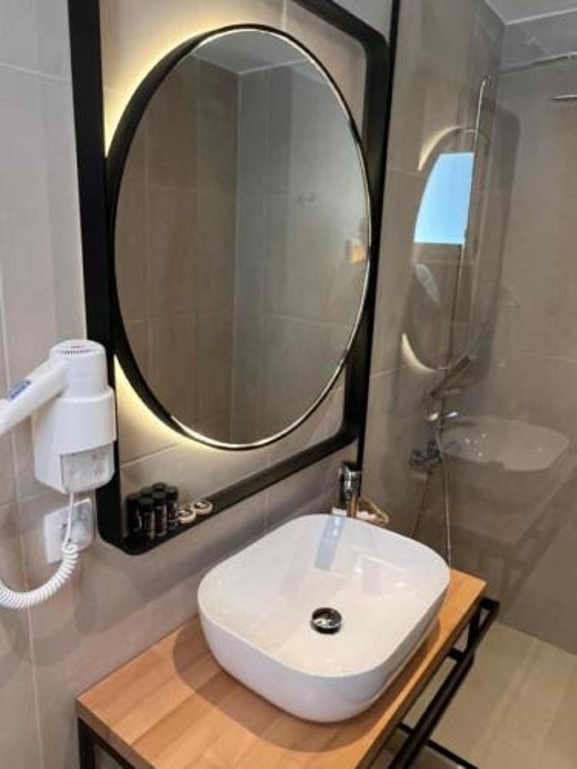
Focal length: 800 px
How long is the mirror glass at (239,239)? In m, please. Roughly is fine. About 0.63 m, I think.
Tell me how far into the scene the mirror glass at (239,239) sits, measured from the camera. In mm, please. Its depth is about 1204 mm.
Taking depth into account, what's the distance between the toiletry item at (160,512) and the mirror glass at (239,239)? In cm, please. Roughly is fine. They're about 42 cm apart.
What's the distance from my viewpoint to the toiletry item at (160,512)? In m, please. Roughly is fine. Somewhere near 1.11 m.
